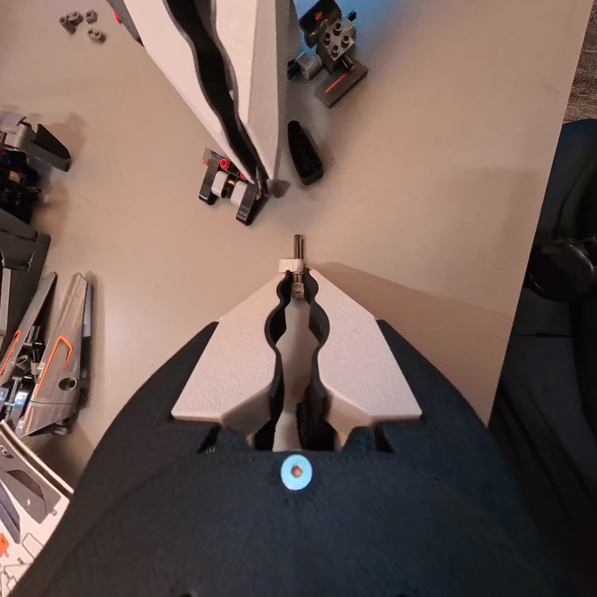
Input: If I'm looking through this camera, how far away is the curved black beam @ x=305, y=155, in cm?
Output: 15.5 centimeters
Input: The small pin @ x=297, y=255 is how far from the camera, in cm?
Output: 15.1 centimeters
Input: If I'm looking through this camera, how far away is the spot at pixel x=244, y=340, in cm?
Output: 8.6 centimeters
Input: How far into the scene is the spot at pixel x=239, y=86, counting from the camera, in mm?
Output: 93 millimeters
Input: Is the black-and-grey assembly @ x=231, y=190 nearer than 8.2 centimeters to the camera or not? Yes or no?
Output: No
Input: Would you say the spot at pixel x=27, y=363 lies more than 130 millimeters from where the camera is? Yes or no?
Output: Yes
